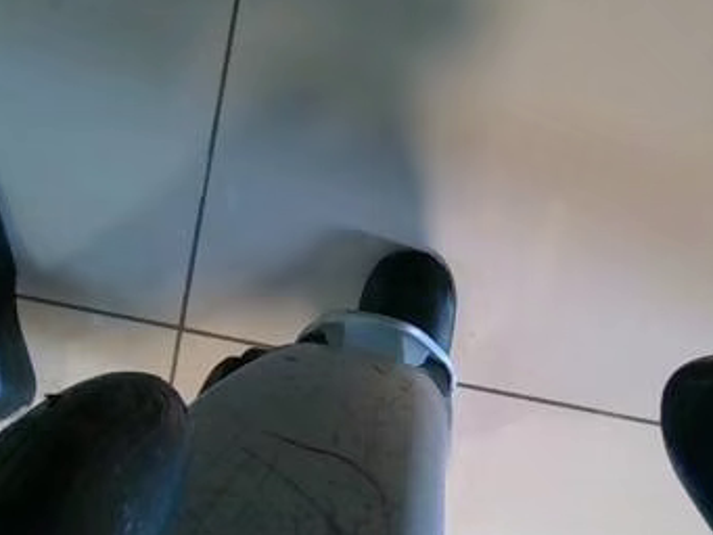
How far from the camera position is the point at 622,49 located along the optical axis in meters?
0.593

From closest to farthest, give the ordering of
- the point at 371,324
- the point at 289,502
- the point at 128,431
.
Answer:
the point at 128,431
the point at 289,502
the point at 371,324

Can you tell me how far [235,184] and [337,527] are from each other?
19.75 inches

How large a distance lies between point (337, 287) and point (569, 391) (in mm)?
190

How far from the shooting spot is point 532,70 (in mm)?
596

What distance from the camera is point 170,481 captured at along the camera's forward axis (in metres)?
0.092

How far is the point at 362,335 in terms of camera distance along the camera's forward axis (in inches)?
11.14

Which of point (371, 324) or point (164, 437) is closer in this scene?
point (164, 437)

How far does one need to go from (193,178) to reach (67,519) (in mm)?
563

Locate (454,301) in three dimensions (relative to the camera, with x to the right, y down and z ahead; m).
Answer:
(0.072, 0.026, 0.616)

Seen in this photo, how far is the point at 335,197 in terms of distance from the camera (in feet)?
2.011

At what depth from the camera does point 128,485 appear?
3.14 inches

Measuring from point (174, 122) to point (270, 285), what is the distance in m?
0.137

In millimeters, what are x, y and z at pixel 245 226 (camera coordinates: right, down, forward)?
(-82, -29, 622)

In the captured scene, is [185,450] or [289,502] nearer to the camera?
[185,450]

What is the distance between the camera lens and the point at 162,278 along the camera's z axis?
2.069 feet

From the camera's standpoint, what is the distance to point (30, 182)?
2.066 feet

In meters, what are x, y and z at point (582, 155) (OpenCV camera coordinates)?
(0.159, -0.078, 0.598)

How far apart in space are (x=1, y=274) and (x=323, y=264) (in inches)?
9.36

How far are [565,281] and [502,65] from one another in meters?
0.159

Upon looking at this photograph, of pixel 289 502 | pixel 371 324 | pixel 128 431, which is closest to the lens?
pixel 128 431

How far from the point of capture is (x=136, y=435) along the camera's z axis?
86 millimetres
